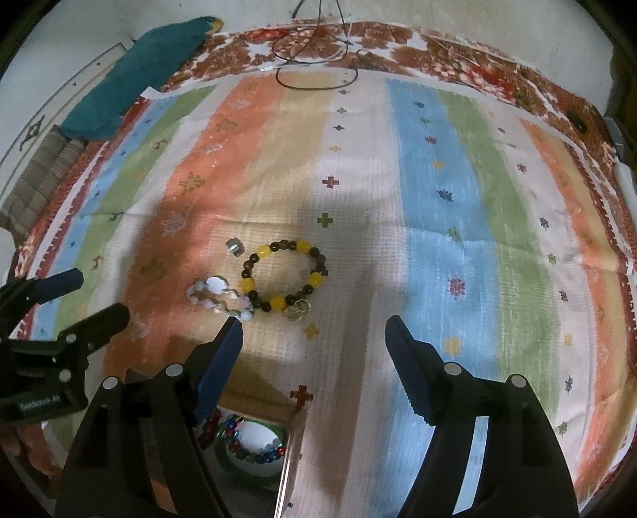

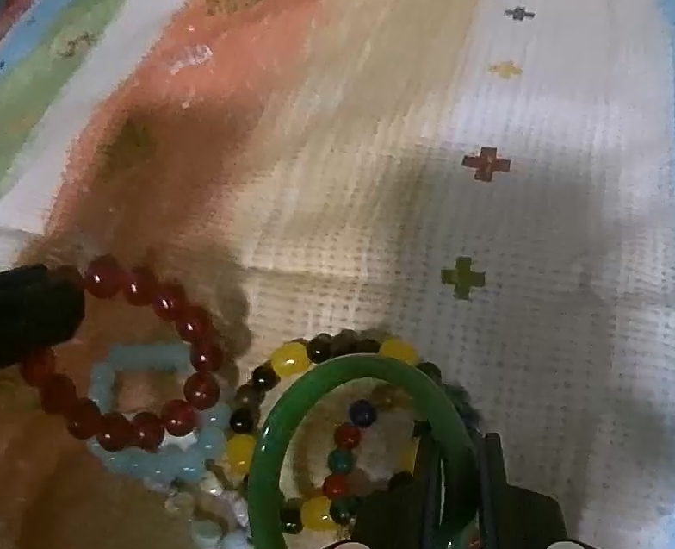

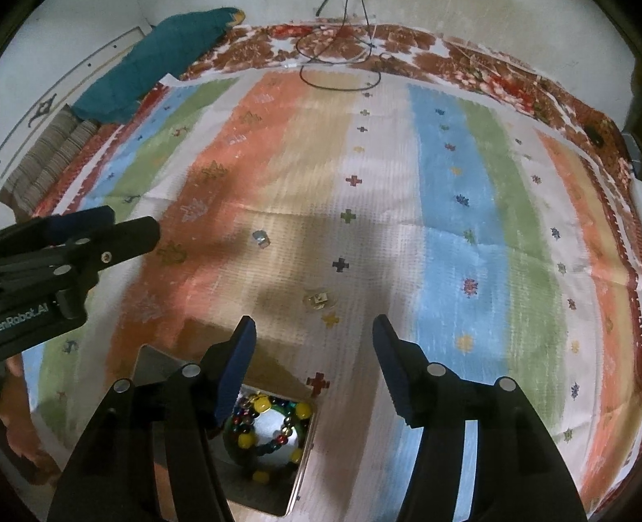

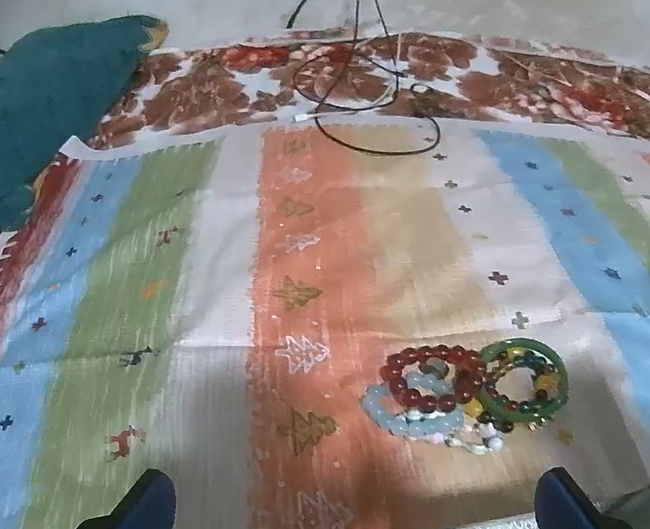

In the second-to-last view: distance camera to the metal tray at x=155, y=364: 160mm
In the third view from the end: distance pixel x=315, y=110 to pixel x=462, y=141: 75mm
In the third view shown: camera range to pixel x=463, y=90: 430mm
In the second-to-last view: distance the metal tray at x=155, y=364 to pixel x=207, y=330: 67mm
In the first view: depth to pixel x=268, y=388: 190mm
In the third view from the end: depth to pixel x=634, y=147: 200mm
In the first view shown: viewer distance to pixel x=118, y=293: 226mm
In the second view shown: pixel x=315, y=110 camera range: 251mm
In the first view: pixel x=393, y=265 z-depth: 224mm
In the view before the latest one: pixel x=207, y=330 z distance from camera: 219mm
